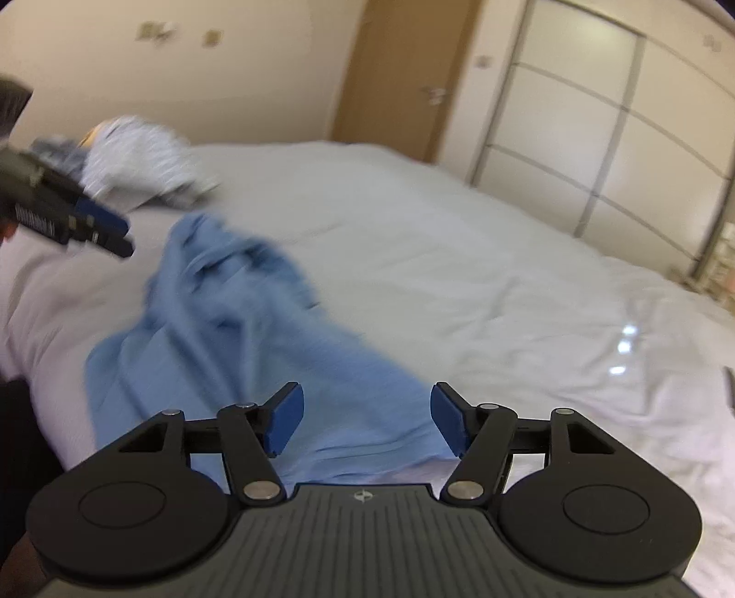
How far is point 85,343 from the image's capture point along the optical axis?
9.22 inches

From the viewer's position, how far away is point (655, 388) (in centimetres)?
40.9

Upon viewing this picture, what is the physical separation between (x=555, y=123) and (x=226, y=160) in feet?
7.258

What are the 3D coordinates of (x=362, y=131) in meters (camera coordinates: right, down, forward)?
(-0.017, -1.547, 2.728)

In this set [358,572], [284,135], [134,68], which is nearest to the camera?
[358,572]

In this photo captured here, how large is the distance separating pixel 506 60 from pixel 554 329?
245.9 cm

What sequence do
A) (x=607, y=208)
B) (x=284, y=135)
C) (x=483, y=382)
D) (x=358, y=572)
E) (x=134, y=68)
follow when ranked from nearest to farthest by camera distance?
(x=358, y=572), (x=483, y=382), (x=134, y=68), (x=607, y=208), (x=284, y=135)

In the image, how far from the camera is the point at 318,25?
2.024m

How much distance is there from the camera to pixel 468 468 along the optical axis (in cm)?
6.3

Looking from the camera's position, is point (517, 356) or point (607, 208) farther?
point (607, 208)

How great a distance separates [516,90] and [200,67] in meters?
2.133

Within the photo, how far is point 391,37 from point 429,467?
3.184 metres

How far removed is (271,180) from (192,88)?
156.1 cm

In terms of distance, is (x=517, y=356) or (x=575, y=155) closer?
(x=517, y=356)

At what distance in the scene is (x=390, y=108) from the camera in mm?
2514

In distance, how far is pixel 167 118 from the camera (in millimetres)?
1545

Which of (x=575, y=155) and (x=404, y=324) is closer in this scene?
(x=404, y=324)

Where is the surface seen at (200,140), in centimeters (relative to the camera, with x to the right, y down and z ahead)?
(-105.7, -108.9, 185.9)

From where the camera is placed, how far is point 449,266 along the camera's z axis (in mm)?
576

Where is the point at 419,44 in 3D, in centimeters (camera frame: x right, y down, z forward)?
(44.8, -215.4, 217.5)

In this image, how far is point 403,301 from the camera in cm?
43.7

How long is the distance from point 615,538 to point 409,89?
9.770 ft

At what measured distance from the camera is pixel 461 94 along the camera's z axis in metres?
2.183
